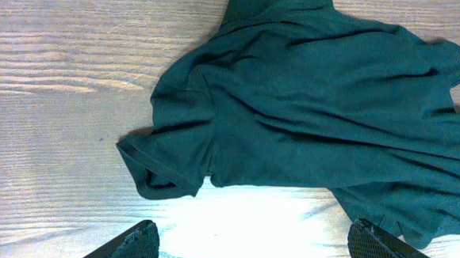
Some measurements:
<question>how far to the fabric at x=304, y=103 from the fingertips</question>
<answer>29.5 centimetres</answer>
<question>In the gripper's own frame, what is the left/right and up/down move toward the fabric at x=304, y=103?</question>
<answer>7.1 centimetres right, 4.0 centimetres down</answer>
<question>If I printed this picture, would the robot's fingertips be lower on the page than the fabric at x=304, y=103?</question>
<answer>yes</answer>
